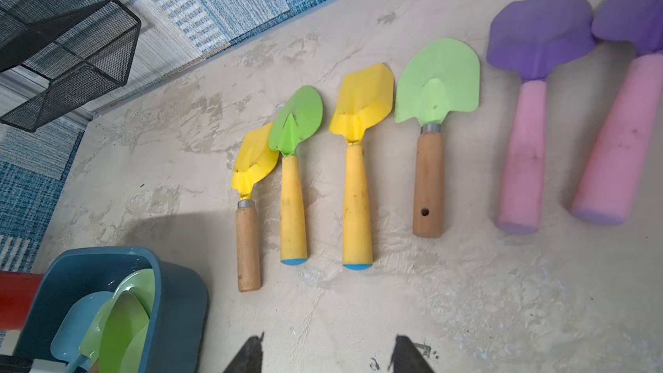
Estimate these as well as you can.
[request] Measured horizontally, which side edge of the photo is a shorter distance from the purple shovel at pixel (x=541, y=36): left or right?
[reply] right
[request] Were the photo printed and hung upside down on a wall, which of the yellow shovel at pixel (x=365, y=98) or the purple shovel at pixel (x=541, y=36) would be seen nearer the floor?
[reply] the purple shovel
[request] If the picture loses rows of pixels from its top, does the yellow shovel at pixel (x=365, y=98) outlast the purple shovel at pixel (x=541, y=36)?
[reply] yes
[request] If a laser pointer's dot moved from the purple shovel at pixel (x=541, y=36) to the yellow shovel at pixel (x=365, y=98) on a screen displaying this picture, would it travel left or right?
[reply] left
